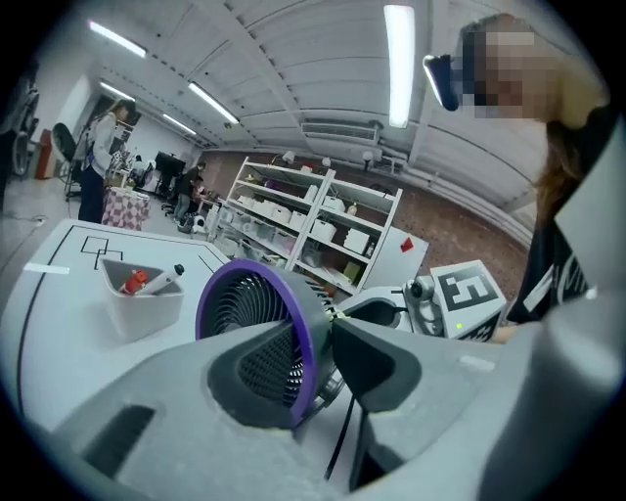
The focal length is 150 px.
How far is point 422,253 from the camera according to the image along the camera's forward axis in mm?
1568

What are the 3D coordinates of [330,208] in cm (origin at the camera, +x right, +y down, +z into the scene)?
(24.5, -52.7, 196.4)

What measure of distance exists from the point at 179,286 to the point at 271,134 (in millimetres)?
4141

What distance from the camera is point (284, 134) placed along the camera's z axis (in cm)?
291.9

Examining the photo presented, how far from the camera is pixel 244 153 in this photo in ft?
12.360

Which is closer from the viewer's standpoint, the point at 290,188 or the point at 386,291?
the point at 386,291

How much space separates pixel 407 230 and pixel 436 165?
1.254 meters

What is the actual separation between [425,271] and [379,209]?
1280mm

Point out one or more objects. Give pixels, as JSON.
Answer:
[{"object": "brown wall", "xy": [468, 226]}]

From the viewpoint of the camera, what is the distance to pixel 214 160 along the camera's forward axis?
14.040 ft

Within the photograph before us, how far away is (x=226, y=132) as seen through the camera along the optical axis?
3450 mm

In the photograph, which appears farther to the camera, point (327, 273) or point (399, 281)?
point (327, 273)

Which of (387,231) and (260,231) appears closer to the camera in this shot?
(387,231)

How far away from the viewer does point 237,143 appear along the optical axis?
3899 millimetres

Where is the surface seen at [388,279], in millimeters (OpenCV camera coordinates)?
(952, 394, 1699)

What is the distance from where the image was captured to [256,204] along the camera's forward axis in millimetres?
2460

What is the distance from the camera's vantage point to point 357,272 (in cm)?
201.9

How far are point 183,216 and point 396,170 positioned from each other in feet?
14.001
